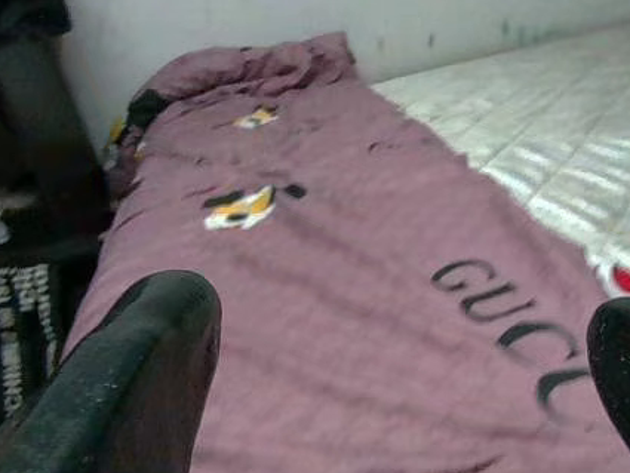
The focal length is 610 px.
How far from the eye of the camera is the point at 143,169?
1.001m

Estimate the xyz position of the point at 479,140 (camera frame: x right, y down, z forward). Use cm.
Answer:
(23.2, -13.6, 84.7)

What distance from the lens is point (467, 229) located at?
0.499 metres

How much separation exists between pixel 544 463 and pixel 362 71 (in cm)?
128.0

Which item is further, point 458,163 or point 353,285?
point 458,163

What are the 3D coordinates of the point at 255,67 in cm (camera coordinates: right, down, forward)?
(-12.5, -35.6, 132.2)

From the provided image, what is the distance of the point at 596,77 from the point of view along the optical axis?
3.387 ft

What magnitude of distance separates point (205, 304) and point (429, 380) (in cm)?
26.6

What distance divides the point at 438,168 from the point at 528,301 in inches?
12.13

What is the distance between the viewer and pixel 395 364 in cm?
36.3

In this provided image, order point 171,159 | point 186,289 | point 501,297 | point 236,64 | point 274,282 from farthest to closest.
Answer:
point 236,64 → point 171,159 → point 274,282 → point 501,297 → point 186,289

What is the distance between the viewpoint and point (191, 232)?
2.304ft

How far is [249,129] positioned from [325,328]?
717 mm

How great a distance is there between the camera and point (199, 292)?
0.097 metres

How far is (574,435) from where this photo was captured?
0.273 metres

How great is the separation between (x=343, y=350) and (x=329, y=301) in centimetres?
6.8

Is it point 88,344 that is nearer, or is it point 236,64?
point 88,344

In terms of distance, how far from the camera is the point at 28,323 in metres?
1.004

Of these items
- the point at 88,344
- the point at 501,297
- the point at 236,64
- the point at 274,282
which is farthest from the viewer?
the point at 236,64

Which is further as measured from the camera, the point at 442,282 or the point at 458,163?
the point at 458,163

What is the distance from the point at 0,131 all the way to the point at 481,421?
37.23 inches

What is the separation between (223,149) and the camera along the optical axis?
97.6cm

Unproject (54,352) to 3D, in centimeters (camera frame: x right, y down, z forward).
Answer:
(-42.1, 18.9, 100.5)
